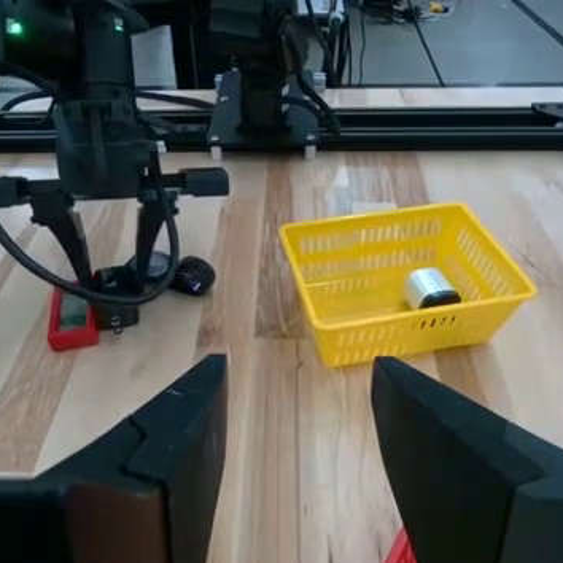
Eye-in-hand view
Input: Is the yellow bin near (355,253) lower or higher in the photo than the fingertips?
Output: higher
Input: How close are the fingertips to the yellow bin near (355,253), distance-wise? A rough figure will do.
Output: 13in
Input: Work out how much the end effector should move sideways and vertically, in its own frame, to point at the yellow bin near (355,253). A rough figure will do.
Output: 3in right, 3in down
